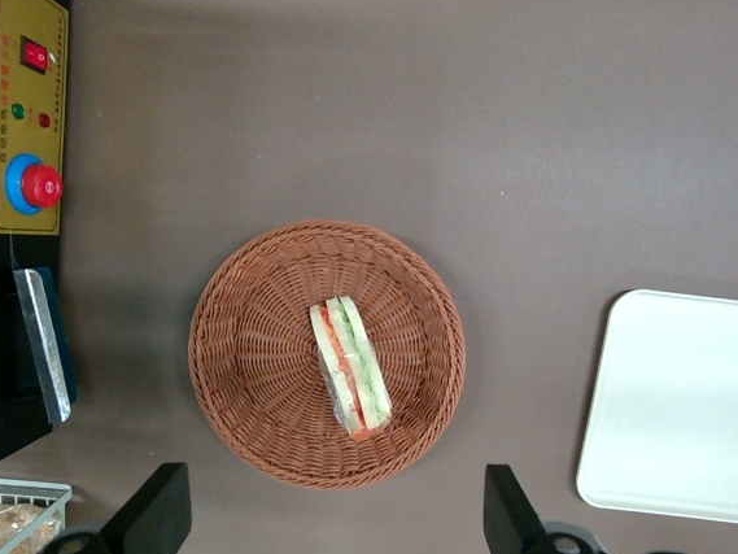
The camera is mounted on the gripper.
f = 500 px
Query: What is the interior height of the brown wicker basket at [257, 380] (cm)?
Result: 4.4 cm
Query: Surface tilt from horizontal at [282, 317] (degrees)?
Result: 3°
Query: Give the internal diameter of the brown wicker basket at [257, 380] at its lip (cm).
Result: 27.2 cm
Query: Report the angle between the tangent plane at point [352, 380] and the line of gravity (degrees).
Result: 47°
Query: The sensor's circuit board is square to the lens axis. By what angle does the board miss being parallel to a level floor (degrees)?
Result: 6°
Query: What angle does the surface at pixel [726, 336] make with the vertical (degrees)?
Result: 89°
